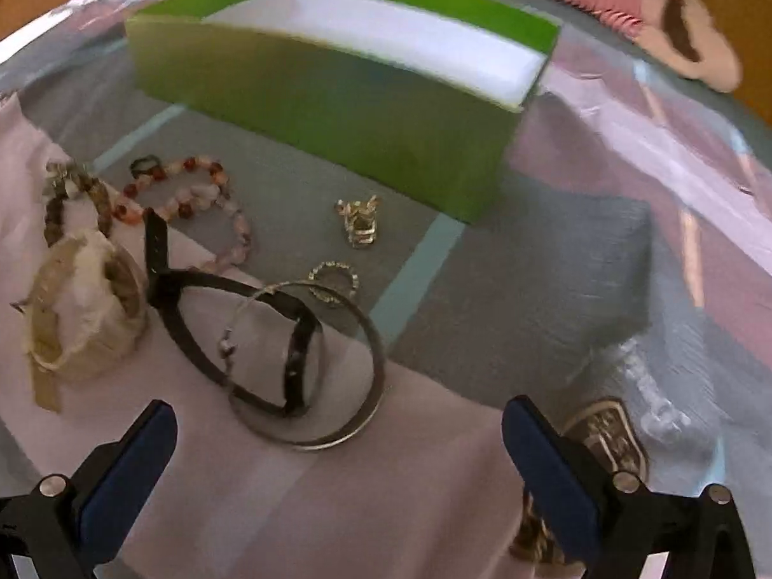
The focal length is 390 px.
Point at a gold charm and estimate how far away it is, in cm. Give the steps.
Location: (360, 223)
Endpoints: (356, 201), (362, 247)
Size in the image = √((362 - 356)² + (247 - 201)²) = 46 px
Actual size ≈ 2.1 cm
Distance from the camera = focal length × actual size / size in the image = 390 × 2.1 / 46 = 17.8 cm
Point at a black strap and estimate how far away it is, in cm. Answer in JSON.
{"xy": [227, 321], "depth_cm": 15.6}
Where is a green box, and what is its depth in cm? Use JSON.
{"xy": [341, 86], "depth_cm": 16.6}
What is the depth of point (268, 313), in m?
0.159
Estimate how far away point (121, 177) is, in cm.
20.2
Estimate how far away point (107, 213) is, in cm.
18.4
